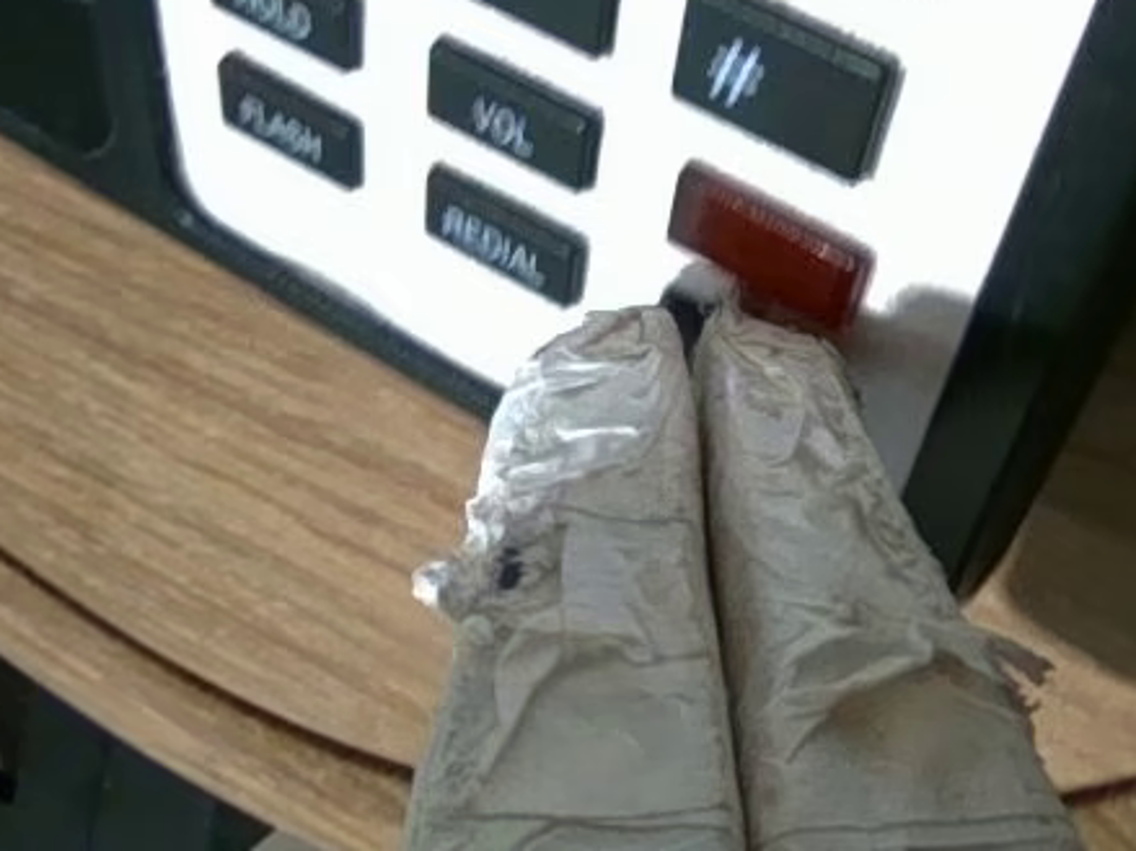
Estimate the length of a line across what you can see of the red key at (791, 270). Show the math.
True size: about 1.5 cm
Opposite edges: (671, 210), (860, 305)
Apparent size = sqrt((860 - 671)^2 + (305 - 210)^2) = 212 px
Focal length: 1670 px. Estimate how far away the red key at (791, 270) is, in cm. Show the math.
Distance = focal length * true size / apparent size = 1670 * 1.5 / 212 = 11.8 cm
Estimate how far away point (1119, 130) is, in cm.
10.0
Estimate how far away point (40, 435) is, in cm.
25.4
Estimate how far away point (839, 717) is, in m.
0.091
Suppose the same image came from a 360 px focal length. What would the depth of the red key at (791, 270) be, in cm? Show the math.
Distance = focal length * true size / apparent size = 360 * 1.5 / 212 = 2.5 cm
